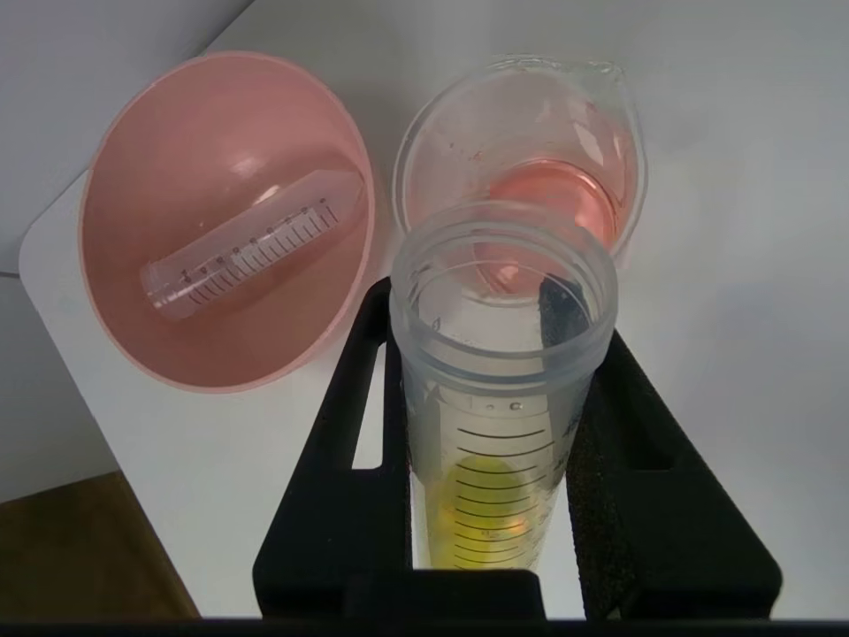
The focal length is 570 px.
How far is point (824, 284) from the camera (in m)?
0.25
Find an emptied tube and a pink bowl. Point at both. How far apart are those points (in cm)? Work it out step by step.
Emptied tube: pixel (247, 245), depth ≈ 27.9 cm
Pink bowl: pixel (132, 291), depth ≈ 28.2 cm
Difference in the image plane ≈ 6.2 cm
Depth difference = 28.2 - 27.9 = 0.3 cm
Straight-line distance = √(difference in the image plane² + depth difference²) = √(6.2² + 0.3²) = 6.2 cm
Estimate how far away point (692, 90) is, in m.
0.27
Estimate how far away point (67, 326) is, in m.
0.37
